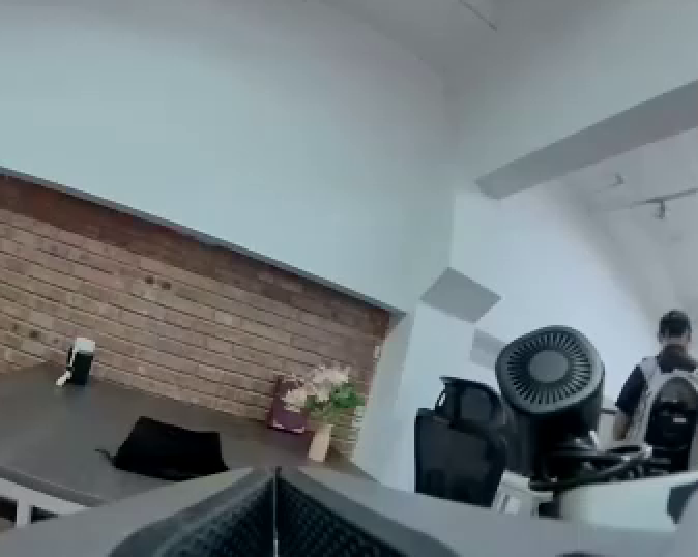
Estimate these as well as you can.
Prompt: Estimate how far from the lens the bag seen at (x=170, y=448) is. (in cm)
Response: 58.9 cm.

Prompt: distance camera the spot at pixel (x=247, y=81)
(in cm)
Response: 129.6 cm.

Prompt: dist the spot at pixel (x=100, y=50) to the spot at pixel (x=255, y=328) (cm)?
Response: 148.2 cm.

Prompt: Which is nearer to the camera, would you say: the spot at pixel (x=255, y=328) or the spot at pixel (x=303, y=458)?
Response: The spot at pixel (x=303, y=458).

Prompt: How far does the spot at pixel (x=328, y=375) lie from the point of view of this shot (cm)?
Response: 94.5 cm.

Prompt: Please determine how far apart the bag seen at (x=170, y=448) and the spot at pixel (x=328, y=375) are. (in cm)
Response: 50.8 cm.

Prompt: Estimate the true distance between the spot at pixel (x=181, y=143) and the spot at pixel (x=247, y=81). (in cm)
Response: 47.0 cm.

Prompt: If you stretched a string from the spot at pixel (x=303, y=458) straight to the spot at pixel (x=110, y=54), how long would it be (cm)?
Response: 185.6 cm.

